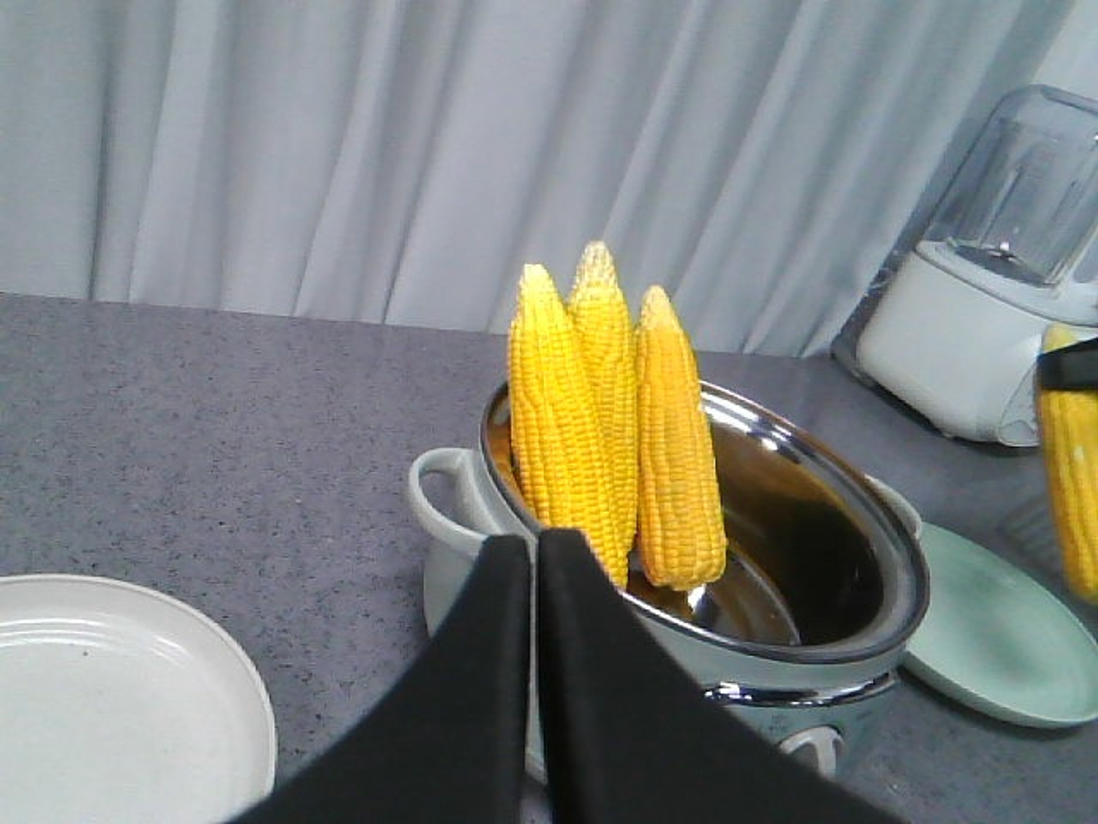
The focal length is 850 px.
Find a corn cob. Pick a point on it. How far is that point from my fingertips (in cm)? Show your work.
Where the fingertips would meet: pixel (532, 589), depth ≈ 12.0 cm
Corn cob: pixel (683, 541), depth ≈ 46.2 cm
Ahead = object depth - fingertip depth = 46.2 - 12.0 = 34.2 cm
Right of the fingertips ≈ 8.3 cm
Down from the fingertips ≈ 5.9 cm
Total distance = √(ahead² + right² + down²) = √(34.2² + 8.3² + 5.9²) = 35.7 cm
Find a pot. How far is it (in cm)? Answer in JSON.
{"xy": [829, 539], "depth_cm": 48.7}
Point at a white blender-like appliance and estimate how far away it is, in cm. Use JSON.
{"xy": [1001, 266], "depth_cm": 92.2}
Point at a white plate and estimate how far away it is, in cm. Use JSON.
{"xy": [139, 720], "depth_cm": 37.6}
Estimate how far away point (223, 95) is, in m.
0.63
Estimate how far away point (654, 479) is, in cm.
47.6
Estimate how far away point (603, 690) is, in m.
0.08
